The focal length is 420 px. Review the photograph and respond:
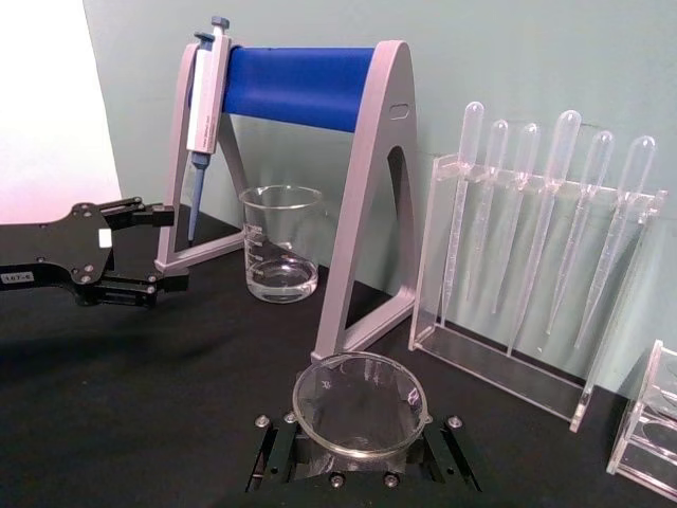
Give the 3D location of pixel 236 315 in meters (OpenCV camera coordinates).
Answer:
(-0.107, 0.066, 0.447)

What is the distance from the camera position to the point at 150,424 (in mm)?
314

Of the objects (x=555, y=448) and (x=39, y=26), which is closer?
(x=555, y=448)

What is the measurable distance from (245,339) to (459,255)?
226 millimetres

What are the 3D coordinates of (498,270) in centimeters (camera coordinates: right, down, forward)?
(15.4, 1.5, 39.4)

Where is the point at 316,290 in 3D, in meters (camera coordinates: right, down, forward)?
(-0.023, 0.043, 0.503)

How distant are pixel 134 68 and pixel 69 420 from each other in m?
0.67

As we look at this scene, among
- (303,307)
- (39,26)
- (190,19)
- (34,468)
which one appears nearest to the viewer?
(34,468)

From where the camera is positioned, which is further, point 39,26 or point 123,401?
point 39,26

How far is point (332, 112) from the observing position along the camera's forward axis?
13.92 inches

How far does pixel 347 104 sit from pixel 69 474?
0.34 metres

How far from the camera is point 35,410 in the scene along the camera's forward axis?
1.061ft

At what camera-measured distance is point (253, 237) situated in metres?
0.45

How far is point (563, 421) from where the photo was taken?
0.33 meters

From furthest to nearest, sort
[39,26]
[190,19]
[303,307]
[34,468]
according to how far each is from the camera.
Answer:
[39,26]
[190,19]
[303,307]
[34,468]

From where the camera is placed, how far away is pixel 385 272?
0.50 m

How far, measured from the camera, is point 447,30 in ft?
1.20

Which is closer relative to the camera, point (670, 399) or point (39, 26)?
point (670, 399)

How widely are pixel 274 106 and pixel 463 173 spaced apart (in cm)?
19.0

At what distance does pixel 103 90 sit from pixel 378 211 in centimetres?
72.7

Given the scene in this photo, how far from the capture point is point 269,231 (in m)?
0.44

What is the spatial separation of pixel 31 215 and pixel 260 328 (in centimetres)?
70.8

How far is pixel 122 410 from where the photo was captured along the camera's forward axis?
12.82 inches
